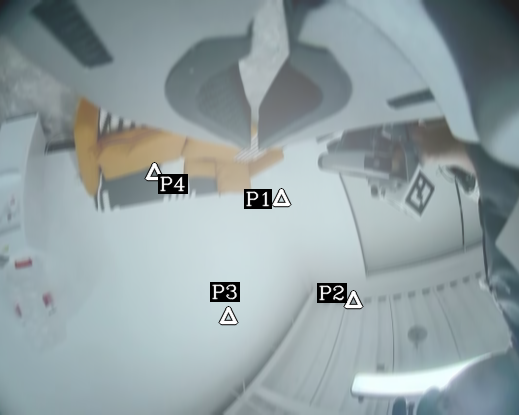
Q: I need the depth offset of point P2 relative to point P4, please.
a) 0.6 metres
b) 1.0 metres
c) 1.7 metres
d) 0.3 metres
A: b)
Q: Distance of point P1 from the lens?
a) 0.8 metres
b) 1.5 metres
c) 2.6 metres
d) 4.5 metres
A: c)
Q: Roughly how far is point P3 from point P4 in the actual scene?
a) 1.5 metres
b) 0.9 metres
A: a)
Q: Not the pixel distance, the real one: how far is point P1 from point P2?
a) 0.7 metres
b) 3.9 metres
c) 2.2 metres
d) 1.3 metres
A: c)
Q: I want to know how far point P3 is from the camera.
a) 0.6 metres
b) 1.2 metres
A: b)
